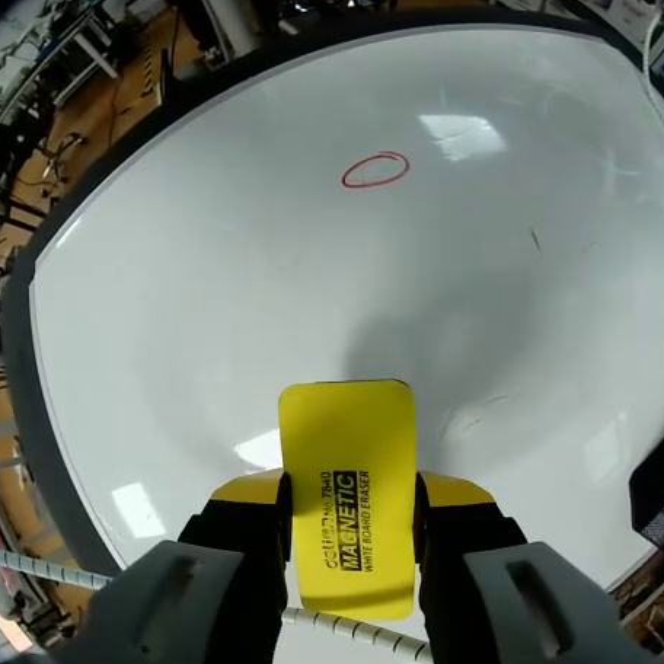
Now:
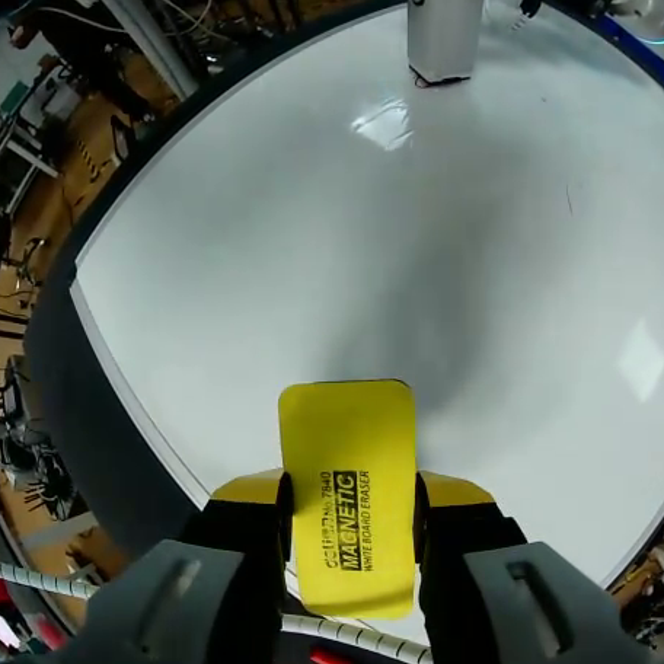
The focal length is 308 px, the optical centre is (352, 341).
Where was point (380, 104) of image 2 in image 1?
[279, 207]
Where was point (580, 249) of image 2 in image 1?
hidden
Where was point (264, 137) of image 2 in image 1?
[161, 219]
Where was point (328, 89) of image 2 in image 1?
[243, 163]
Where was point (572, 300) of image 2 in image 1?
hidden
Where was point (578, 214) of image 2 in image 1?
[449, 445]
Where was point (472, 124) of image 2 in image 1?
[375, 272]
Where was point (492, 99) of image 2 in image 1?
[443, 228]
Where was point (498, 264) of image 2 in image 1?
hidden
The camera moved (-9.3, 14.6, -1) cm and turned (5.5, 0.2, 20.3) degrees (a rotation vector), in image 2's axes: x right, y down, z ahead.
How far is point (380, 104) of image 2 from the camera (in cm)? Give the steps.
In image 1: (279, 207)
Lens distortion: too large to triangulate
Estimated depth ≈ 19.3 cm
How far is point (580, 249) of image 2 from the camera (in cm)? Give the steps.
In image 1: hidden, so can't triangulate
Estimated depth ≈ 16.5 cm
